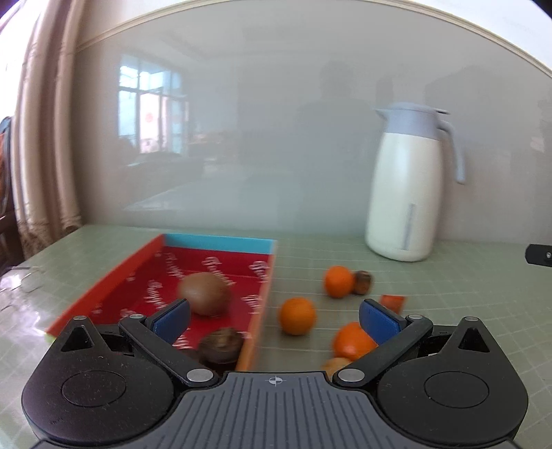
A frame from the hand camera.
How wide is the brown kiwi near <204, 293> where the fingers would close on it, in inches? 2.3in
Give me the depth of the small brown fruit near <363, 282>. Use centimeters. 30.6cm
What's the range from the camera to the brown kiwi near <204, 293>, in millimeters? 246mm
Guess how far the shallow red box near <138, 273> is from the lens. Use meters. 0.283m
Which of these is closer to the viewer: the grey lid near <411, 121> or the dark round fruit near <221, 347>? The dark round fruit
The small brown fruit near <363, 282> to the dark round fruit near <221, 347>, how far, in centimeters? 19.4cm
